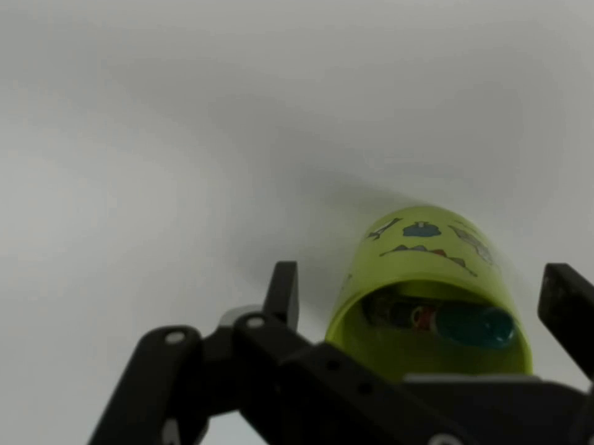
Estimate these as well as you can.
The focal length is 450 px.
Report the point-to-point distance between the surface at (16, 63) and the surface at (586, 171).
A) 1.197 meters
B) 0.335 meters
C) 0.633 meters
B
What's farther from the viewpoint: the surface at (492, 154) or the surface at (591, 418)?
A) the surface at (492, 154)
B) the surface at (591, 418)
A
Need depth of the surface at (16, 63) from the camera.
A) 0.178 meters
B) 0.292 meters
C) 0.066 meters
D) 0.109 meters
B
